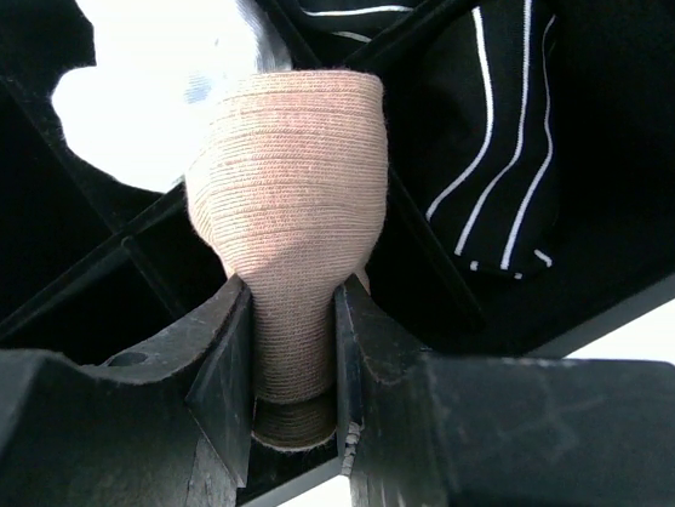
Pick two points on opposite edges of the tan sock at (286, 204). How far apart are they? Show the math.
Actual size: about 9.5 cm
Edge pixels: (286, 72), (286, 450)
Apparent size = 450 - 72 = 378 px
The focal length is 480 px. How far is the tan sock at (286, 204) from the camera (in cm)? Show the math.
Distance from the camera = focal length * actual size / apparent size = 480 * 9.5 / 378 = 12.1 cm
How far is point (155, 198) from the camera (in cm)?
15.8
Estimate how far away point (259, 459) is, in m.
0.14
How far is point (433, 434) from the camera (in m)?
0.03
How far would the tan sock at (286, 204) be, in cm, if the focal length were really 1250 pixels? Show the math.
Distance from the camera = focal length * actual size / apparent size = 1250 * 9.5 / 378 = 31.4 cm
